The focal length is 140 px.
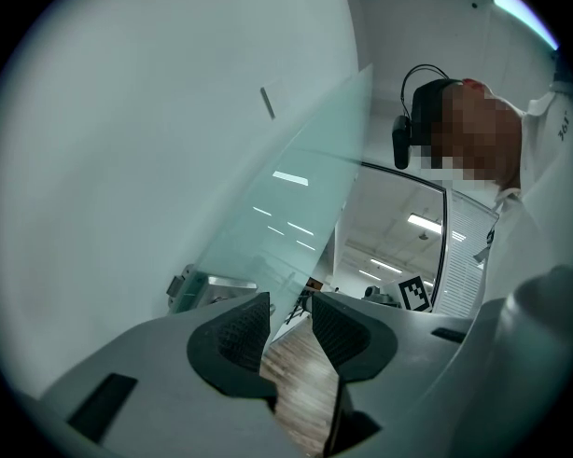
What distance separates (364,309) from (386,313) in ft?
0.038

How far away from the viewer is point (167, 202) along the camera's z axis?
20.4 centimetres

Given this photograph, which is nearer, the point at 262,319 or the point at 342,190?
the point at 262,319

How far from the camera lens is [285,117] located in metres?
0.335

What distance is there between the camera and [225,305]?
74 millimetres

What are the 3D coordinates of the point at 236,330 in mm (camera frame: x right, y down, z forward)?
(-27, 55, 65)

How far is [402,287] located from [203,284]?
27.7 centimetres

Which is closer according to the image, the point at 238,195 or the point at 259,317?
the point at 259,317

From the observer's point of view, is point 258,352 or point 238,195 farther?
point 238,195

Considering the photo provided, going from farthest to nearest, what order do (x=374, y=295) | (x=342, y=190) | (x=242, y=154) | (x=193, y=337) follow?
(x=342, y=190), (x=242, y=154), (x=374, y=295), (x=193, y=337)

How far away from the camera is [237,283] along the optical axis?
236 mm

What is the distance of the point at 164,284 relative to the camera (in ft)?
0.786

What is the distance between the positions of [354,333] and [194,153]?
1.016 feet

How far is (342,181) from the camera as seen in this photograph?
86.1cm

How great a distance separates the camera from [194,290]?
0.526ft

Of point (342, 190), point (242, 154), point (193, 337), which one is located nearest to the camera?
point (193, 337)

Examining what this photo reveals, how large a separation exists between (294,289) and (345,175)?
809 mm

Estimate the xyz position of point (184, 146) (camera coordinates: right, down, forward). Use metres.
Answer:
(-0.174, -0.138, 0.188)

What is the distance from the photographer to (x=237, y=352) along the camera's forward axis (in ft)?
0.208

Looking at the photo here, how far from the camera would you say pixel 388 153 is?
1.172 m

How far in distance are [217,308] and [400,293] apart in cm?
22.2

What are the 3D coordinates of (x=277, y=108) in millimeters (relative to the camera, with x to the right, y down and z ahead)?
(-25, -315, 301)

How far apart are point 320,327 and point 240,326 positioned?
53 mm
